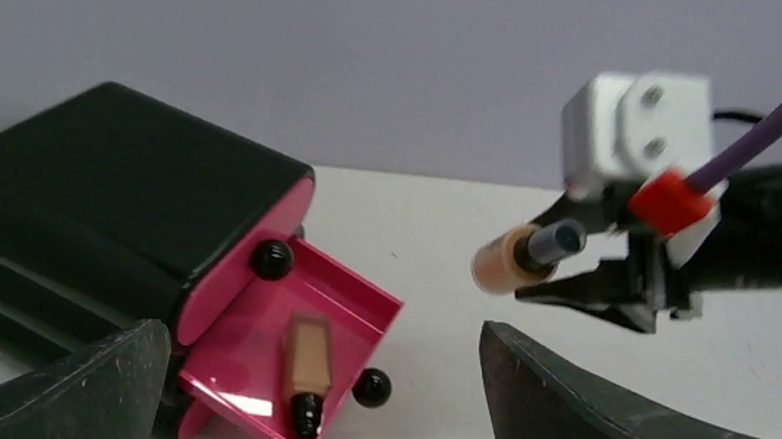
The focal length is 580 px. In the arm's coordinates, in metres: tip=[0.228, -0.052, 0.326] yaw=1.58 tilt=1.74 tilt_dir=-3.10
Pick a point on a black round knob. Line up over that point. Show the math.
Black round knob: pixel (372, 385)
Spot straight below the gripper: below the picture
Gap right in the picture ≈ 0.075 m
Gap up in the picture ≈ 0.162 m
Picture right, in the arm's axes = (cos(yaw), sin(yaw)) = (cos(1.58), sin(1.58)) = (-0.009, 1.000)
Picture up, in the arm's axes = (-sin(yaw), cos(yaw)) = (-1.000, -0.009)
Move = gap right · picture right + gap up · picture up = 0.075 · (-0.009, 1.000) + 0.162 · (-1.000, -0.009) = (-0.163, 0.074) m
Goal = tip + move = (0.228, -0.052) + (-0.163, 0.074) = (0.065, 0.022) m
Length of the move = √((-0.163)² + 0.074²) = 0.179 m
Lined up before moving (within 0.02 m)? 0.179 ≥ 0.02, so no
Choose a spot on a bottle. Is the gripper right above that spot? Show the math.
Bottle: pixel (514, 256)
Spot straight below the gripper: below the picture
Gap right in the picture ≈ 0.123 m
Gap up in the picture ≈ 0.155 m
Picture right, in the arm's axes = (cos(yaw), sin(yaw)) = (cos(1.58), sin(1.58)) = (-0.009, 1.000)
Picture up, in the arm's axes = (-sin(yaw), cos(yaw)) = (-1.000, -0.009)
Move = gap right · picture right + gap up · picture up = 0.123 · (-0.009, 1.000) + 0.155 · (-1.000, -0.009) = (-0.156, 0.122) m
Goal = tip + move = (0.228, -0.052) + (-0.156, 0.122) = (0.072, 0.070) m
Length of the move = √((-0.156)² + 0.122²) = 0.198 m
Lined up (within 0.02 m)? 0.198 ≥ 0.02, so no
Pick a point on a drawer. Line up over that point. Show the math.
Drawer: pixel (353, 296)
Spot straight below the gripper: below the picture
Gap right in the picture ≈ 0.063 m
Gap up in the picture ≈ 0.257 m
Picture right, in the arm's axes = (cos(yaw), sin(yaw)) = (cos(1.58), sin(1.58)) = (-0.009, 1.000)
Picture up, in the arm's axes = (-sin(yaw), cos(yaw)) = (-1.000, -0.009)
Move = gap right · picture right + gap up · picture up = 0.063 · (-0.009, 1.000) + 0.257 · (-1.000, -0.009) = (-0.258, 0.061) m
Goal = tip + move = (0.228, -0.052) + (-0.258, 0.061) = (-0.030, 0.009) m
Length of the move = √((-0.258)² + 0.061²) = 0.265 m
Lined up before moving (within 0.02 m)? 0.265 ≥ 0.02, so no
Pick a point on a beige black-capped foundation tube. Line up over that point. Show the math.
Beige black-capped foundation tube: pixel (308, 359)
Spot straight below the gripper: below the picture
Gap right in the picture ≈ 0.026 m
Gap up in the picture ≈ 0.172 m
Picture right, in the arm's axes = (cos(yaw), sin(yaw)) = (cos(1.58), sin(1.58)) = (-0.009, 1.000)
Picture up, in the arm's axes = (-sin(yaw), cos(yaw)) = (-1.000, -0.009)
Move = gap right · picture right + gap up · picture up = 0.026 · (-0.009, 1.000) + 0.172 · (-1.000, -0.009) = (-0.172, 0.024) m
Goal = tip + move = (0.228, -0.052) + (-0.172, 0.024) = (0.056, -0.028) m
Length of the move = √((-0.172)² + 0.024²) = 0.174 m
Lined up before moving (within 0.02 m)? 0.174 ≥ 0.02, so no
